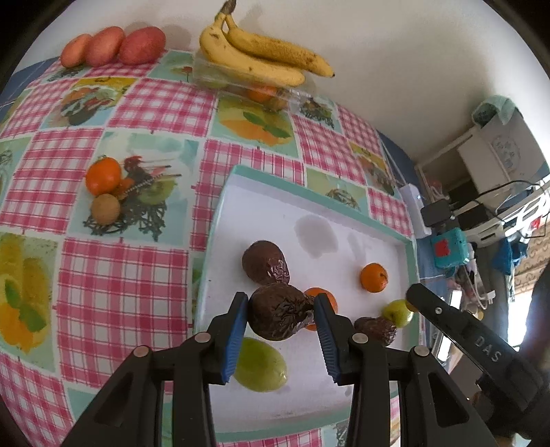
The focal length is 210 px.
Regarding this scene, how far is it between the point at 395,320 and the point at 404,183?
1.088 feet

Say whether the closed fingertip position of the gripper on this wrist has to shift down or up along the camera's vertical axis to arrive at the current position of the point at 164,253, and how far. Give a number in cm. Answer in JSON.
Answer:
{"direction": "up", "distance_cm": 2.5}

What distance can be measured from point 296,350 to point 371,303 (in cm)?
12.4

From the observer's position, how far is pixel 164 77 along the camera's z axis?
208 mm

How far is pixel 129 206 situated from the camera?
152 millimetres

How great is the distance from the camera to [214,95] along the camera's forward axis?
0.778 ft

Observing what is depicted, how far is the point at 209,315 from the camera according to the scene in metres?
0.157

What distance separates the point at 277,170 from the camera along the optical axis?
0.236 meters

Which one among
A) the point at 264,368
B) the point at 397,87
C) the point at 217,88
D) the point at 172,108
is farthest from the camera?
the point at 397,87

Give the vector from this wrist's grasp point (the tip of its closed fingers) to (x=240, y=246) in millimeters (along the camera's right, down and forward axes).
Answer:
(-35, -31, 59)

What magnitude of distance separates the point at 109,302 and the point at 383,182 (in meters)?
0.437

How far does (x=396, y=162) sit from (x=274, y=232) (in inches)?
17.22

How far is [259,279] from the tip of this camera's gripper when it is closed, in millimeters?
41

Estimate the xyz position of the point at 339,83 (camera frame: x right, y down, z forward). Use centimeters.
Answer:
(13.3, -34.8, 35.4)

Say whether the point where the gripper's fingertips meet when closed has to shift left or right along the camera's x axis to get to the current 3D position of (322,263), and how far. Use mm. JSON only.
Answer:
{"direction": "right", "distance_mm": 49}

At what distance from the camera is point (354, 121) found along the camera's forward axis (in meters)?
0.404

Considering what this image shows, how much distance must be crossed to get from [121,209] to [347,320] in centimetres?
19.1

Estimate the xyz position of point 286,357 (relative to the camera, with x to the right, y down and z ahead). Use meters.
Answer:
(0.008, 0.106, 0.176)

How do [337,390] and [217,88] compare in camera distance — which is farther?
[217,88]

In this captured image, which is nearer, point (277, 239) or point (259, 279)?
point (259, 279)

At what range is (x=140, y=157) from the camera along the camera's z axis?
16.5 centimetres

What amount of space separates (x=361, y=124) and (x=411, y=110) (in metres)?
0.174

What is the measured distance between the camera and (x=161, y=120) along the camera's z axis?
183 millimetres

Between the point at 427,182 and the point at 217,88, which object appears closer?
the point at 217,88

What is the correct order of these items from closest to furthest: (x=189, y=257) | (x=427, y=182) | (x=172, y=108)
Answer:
(x=189, y=257)
(x=172, y=108)
(x=427, y=182)

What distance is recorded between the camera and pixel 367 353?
6.3cm

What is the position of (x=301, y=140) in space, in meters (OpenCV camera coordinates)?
(0.033, -0.146, 0.276)
